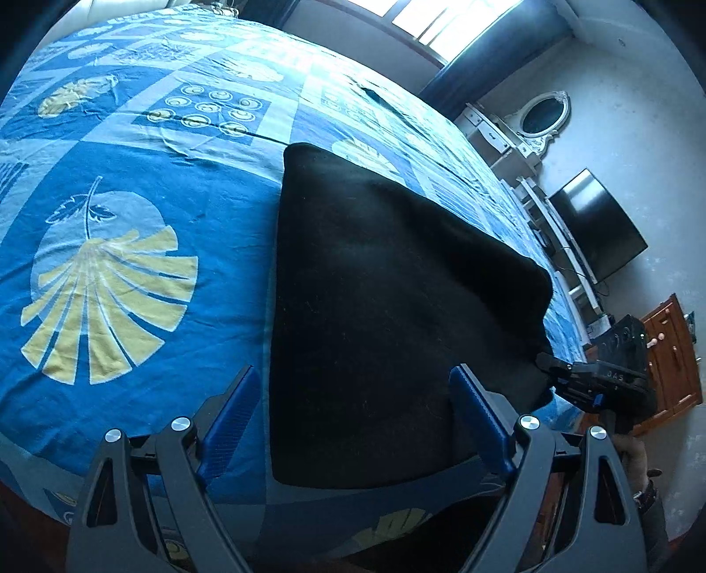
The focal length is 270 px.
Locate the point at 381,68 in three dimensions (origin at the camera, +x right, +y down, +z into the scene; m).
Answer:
(0.301, -2.502, 2.191)

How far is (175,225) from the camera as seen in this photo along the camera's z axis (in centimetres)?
14.9

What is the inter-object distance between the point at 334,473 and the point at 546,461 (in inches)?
3.37

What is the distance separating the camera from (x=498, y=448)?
6.3cm

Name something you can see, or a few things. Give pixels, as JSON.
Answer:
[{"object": "dark TV", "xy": [595, 225]}, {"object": "oval mirror", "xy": [542, 115]}, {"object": "wooden cabinet", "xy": [675, 357]}, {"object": "blue patterned bedspread", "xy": [132, 185]}]

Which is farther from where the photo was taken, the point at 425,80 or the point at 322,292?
the point at 425,80

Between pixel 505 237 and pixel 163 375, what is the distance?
2.247 ft

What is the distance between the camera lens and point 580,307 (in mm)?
1363

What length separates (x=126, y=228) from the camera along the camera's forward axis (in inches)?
4.90

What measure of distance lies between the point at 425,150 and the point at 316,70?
0.387 metres

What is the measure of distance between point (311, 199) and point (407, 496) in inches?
8.39

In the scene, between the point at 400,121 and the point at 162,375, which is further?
the point at 400,121

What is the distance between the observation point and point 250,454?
111 mm

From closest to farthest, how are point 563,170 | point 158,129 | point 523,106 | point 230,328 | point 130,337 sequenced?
point 130,337 → point 230,328 → point 158,129 → point 563,170 → point 523,106

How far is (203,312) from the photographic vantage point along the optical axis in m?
0.135

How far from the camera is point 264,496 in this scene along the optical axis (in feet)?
0.336

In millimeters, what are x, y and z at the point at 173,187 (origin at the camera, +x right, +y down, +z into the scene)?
(-138, -82, 160)

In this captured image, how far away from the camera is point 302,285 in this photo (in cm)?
13.3
